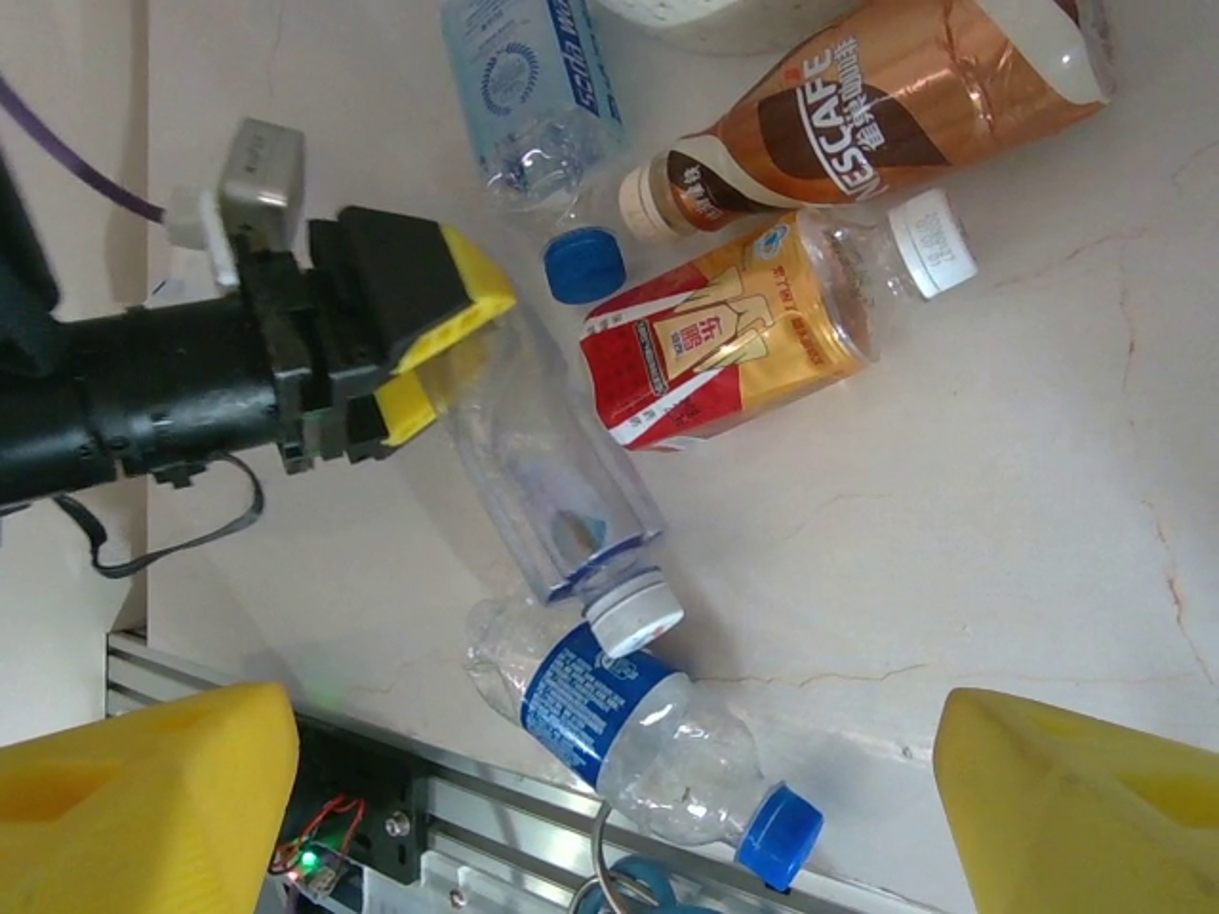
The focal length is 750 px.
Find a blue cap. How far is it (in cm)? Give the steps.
Pixel: (779, 838)
Edges: (756, 872), (806, 800)
Span in the image = sqrt((806 - 756)**2 + (872 - 800)**2) = 88 px
Real span ~ 2.9 cm
Distance from the camera = focal length * real span / span in the image = 750 * 2.9 / 88 = 24.7 cm
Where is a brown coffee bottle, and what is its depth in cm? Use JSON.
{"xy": [877, 105], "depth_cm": 21.6}
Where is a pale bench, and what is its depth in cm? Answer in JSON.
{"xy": [1048, 476], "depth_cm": 23.9}
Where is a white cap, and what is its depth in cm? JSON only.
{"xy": [635, 615], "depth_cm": 27.0}
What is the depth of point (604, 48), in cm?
34.0
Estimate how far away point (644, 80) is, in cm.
32.8
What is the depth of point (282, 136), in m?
0.298
